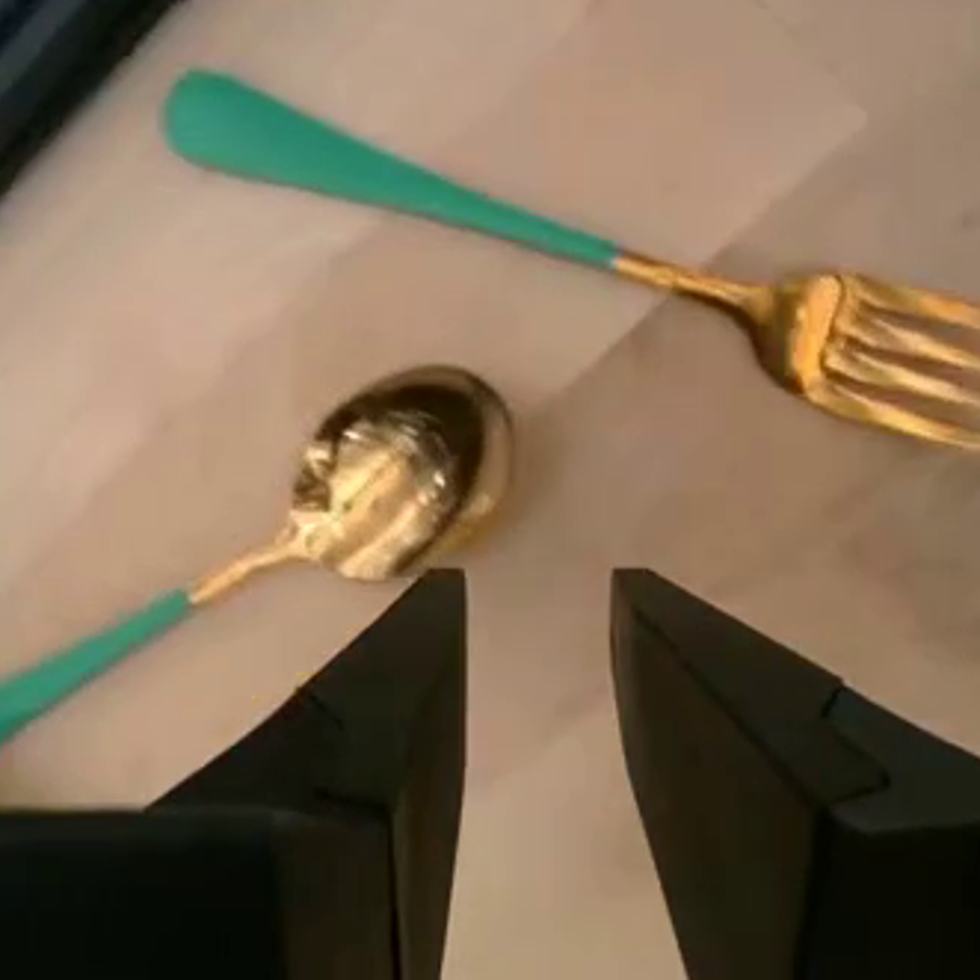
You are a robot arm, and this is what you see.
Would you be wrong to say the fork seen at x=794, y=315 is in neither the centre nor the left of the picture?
No.
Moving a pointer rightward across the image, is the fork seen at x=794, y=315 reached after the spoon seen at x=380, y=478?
Yes.
